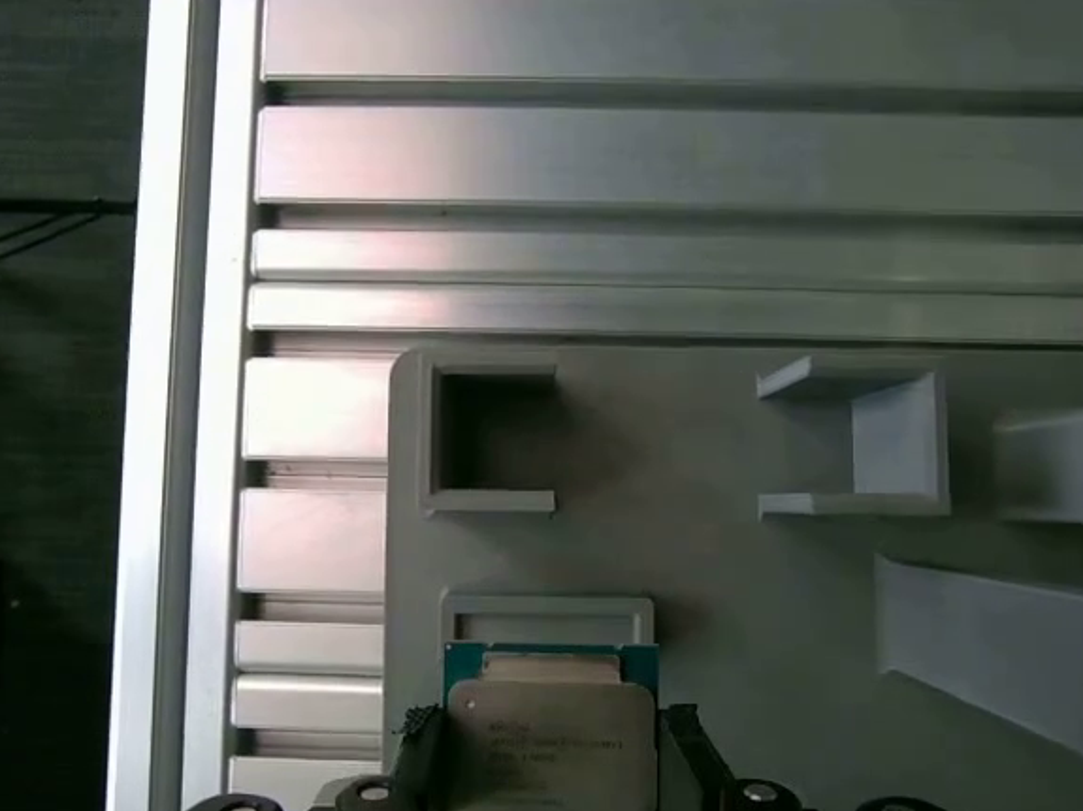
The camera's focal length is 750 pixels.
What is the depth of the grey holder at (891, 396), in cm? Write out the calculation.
Actual span: about 3.8 cm
Edge pixels: (853, 356), (854, 514)
Span in the image = sqrt((854 - 853)^2 + (514 - 356)^2) = 158 px
Depth = focal length * actual span / span in the image = 750 * 3.8 / 158 = 18.0 cm
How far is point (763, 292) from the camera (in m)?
0.23
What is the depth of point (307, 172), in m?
0.23
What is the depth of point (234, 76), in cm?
23.5
